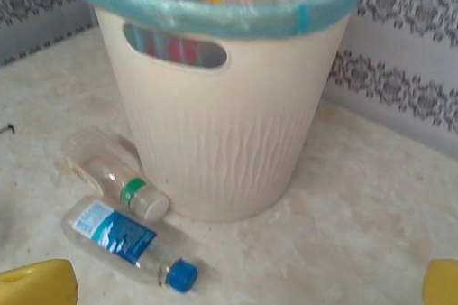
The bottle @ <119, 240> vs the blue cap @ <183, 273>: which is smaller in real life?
The blue cap.
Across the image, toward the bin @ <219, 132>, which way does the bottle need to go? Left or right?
Right.
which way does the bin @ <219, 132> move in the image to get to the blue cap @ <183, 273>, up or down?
Down.
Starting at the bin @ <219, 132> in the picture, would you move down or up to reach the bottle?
Down.
